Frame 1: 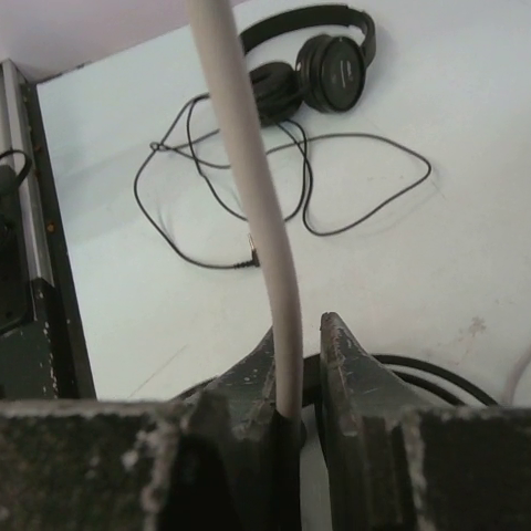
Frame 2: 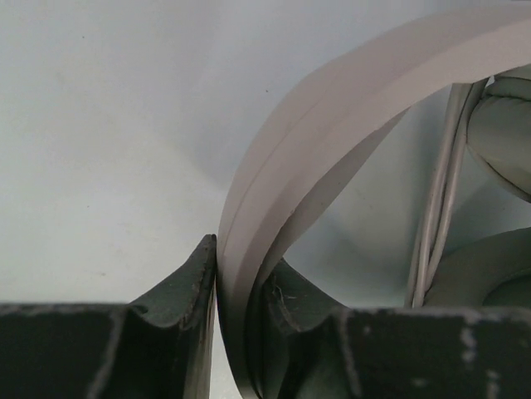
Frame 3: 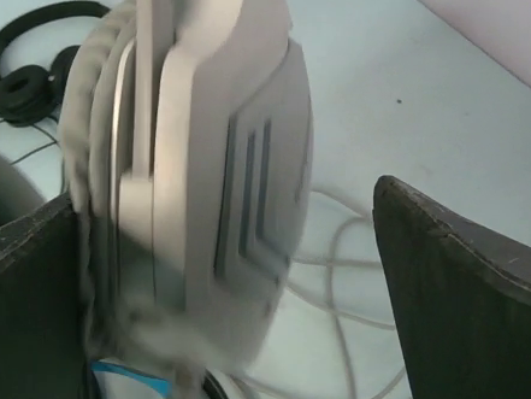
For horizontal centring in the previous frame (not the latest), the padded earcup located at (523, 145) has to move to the left.
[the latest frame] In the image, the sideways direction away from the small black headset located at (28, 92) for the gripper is right.
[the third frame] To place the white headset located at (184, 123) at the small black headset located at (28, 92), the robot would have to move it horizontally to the left in the image.
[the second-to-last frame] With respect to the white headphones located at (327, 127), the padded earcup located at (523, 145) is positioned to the right in the frame.
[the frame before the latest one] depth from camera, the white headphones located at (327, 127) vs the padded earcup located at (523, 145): closer
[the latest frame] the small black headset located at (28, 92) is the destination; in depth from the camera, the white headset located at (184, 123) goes farther
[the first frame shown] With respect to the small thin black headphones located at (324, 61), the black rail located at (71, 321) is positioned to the left in the frame.
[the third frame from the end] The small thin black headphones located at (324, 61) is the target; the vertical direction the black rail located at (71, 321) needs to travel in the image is up.
